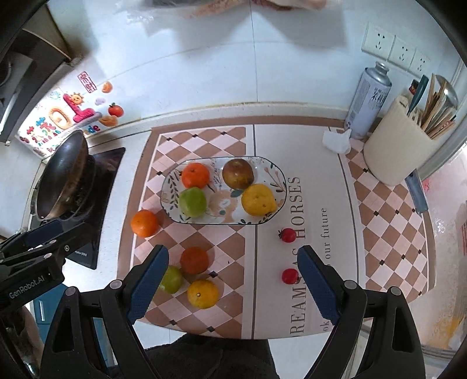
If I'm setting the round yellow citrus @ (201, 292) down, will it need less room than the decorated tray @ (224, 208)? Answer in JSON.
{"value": "yes"}
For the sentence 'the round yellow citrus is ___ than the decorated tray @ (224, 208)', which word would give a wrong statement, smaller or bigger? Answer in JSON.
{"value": "bigger"}
